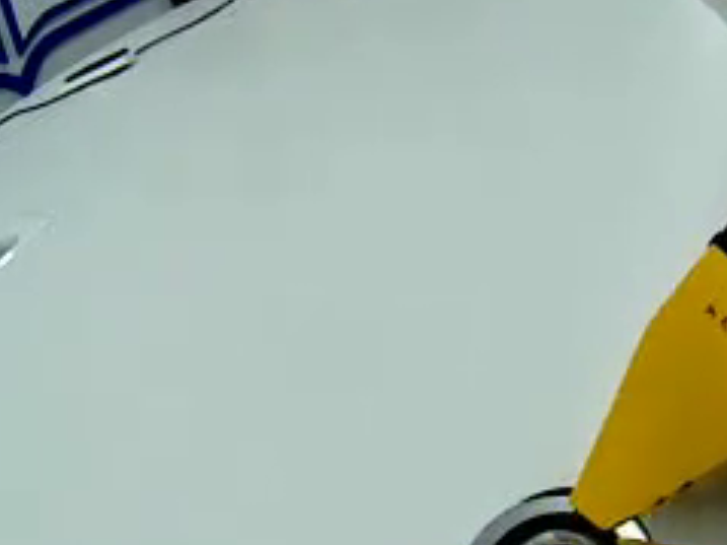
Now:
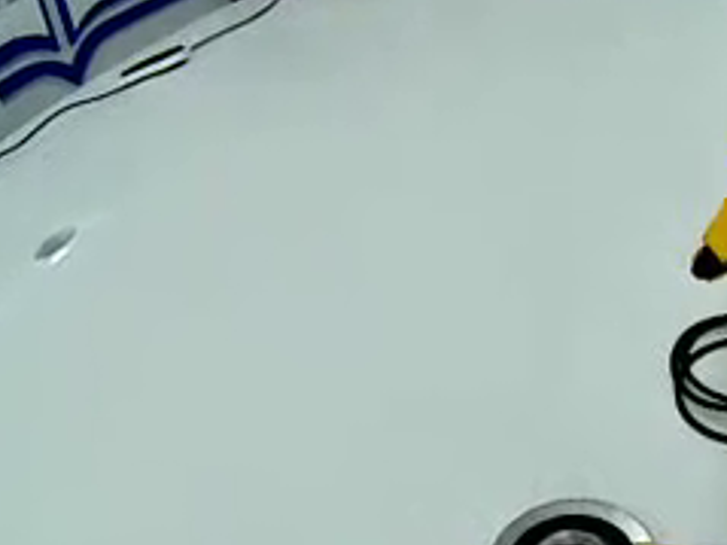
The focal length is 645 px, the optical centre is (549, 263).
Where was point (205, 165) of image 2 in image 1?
[150, 168]
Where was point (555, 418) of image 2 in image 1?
[526, 416]
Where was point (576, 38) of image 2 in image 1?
[528, 27]
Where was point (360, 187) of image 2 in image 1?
[309, 182]
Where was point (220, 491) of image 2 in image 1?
[171, 509]
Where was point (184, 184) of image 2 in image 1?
[128, 187]
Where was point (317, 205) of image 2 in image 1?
[265, 203]
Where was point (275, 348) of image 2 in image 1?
[223, 353]
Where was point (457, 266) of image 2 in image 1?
[413, 259]
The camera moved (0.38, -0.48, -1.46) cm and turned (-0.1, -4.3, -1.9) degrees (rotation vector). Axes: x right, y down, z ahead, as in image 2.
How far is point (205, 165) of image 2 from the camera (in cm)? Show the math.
In image 1: (150, 168)
Lens distortion: too large to triangulate
Depth by eye ~ 41.8 cm
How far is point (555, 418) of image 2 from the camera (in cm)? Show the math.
In image 1: (526, 416)
Lens distortion: small
With the camera's turn undone = (526, 416) rotated by (0.1, 4.3, 1.9) degrees = (569, 415)
Disparity in x = 569 - 555 = 14 px
Pixels from centre = 569 - 549 = 20 px
Depth = (focal length * move right - pixels from centre * move ahead) / disparity = (645 * 0.38 - 20 * (-1.46)) / 14 = (245.1 - (-29.2)) / 14 = 274.3 / 14 = 19.6 cm
